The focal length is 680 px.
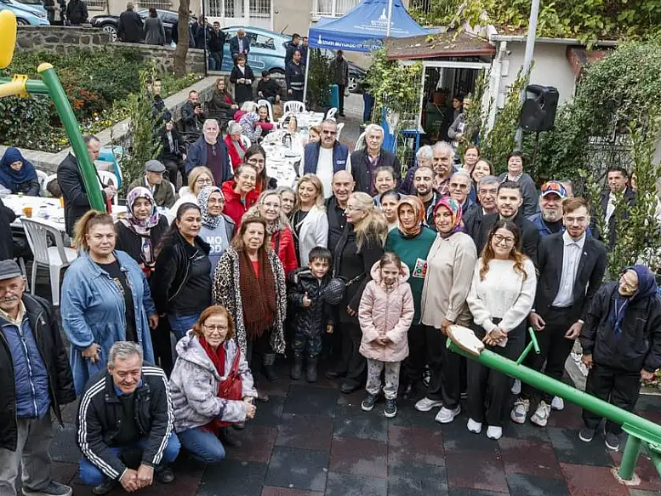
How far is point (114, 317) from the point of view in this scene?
432cm

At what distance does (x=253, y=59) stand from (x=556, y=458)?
14983 millimetres

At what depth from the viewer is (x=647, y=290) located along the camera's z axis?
15.0 ft

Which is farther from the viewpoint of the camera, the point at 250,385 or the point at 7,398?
the point at 250,385

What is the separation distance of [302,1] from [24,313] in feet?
65.1

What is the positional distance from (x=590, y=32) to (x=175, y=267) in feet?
27.9

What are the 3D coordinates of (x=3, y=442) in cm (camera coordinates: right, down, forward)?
(-180, 107, 370)

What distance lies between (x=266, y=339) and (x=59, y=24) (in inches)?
624

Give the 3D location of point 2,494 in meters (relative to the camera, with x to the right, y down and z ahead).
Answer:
(-1.85, 1.39, 3.79)

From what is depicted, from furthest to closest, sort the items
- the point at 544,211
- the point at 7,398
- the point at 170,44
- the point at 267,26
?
the point at 267,26, the point at 170,44, the point at 544,211, the point at 7,398

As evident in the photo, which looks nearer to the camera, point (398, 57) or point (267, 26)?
point (398, 57)

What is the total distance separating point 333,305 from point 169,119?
223 inches

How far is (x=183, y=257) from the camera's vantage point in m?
4.84

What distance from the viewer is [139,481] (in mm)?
3956

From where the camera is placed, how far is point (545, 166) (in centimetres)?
985

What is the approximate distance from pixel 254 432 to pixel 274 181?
13.5 ft

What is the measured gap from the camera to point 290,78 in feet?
50.2

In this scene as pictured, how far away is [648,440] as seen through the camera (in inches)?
61.6

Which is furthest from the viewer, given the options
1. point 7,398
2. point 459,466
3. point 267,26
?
point 267,26

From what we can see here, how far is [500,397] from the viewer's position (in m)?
4.93

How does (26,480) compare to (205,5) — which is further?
(205,5)

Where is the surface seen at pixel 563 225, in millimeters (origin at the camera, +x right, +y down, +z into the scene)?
(1846, -182, 5376)

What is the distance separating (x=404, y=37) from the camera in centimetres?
1336
